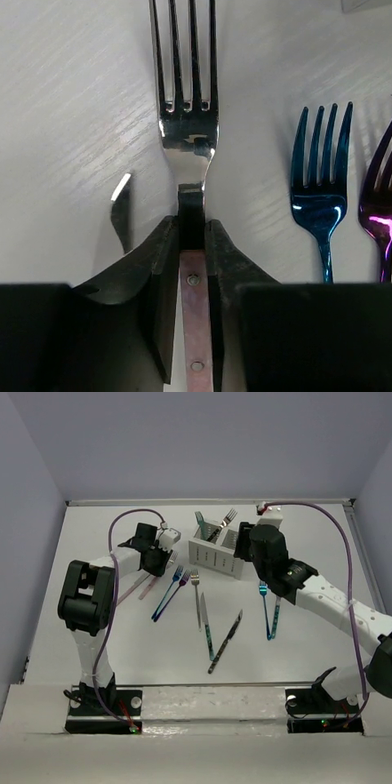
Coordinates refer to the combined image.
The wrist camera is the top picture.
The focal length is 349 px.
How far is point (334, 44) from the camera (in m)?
0.13
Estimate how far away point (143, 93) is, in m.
0.14
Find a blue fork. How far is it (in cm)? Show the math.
Pixel: (321, 197)
Opposite edges: (290, 190), (345, 193)
Apparent size = sqrt((345 - 290)^2 + (193 - 190)^2) = 55 px
True size: about 2.4 cm
Distance = focal length * true size / apparent size = 349 * 2.4 / 55 = 15.2 cm
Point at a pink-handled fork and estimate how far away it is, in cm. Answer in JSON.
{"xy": [187, 135], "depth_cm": 13.8}
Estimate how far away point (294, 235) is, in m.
0.15
